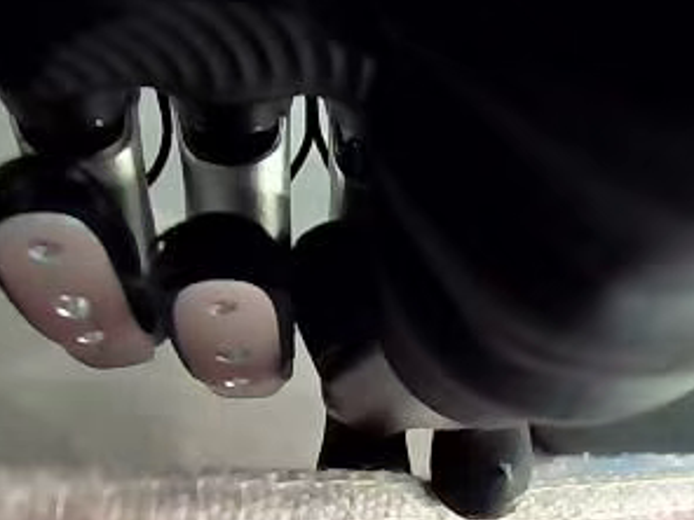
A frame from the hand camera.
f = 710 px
depth from camera for point (437, 507) Approximately 11.7 centimeters
Compute the depth of point (528, 392) in camera coordinates. Approximately 7.9 centimeters
Which sits further from the lens, point (242, 488) or point (3, 457)? Point (3, 457)
So which is further, point (507, 340) or point (641, 516)? Point (641, 516)
what depth is point (263, 296) at Approximately 10.2 centimeters
If I drew a straight line from point (263, 296) to point (3, 457), how long would it be? Approximately 13.6 centimeters
